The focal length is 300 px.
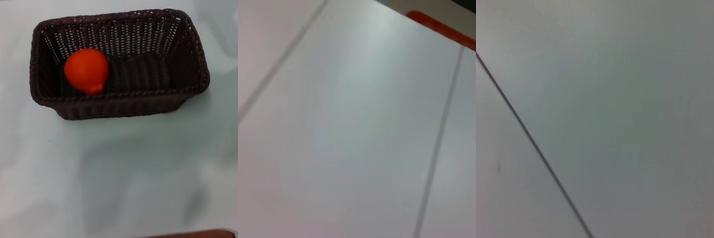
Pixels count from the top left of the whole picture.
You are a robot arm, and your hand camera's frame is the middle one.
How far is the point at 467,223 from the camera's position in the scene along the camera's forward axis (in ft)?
1.994

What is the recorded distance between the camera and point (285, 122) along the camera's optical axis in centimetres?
62.2

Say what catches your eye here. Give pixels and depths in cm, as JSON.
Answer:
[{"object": "orange-red strip", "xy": [470, 41], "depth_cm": 206.5}]

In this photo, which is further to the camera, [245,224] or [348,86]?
[348,86]

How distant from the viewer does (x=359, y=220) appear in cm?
56.0

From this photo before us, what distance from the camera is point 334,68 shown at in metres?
0.723

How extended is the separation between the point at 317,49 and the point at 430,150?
0.359 metres

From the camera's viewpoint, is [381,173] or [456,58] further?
[456,58]

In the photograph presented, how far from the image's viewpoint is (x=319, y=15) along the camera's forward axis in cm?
79.6

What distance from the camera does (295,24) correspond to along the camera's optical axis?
0.758 metres

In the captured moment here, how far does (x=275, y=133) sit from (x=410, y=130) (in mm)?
294

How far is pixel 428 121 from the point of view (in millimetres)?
714

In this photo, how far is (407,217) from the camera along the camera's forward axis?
1.918 ft

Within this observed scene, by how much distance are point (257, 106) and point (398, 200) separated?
0.342 m

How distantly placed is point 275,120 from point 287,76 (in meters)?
0.115

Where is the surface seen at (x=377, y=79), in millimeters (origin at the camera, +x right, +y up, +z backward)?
(51, 98, -740)

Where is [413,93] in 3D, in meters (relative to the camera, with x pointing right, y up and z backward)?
(0.141, 0.065, -0.746)
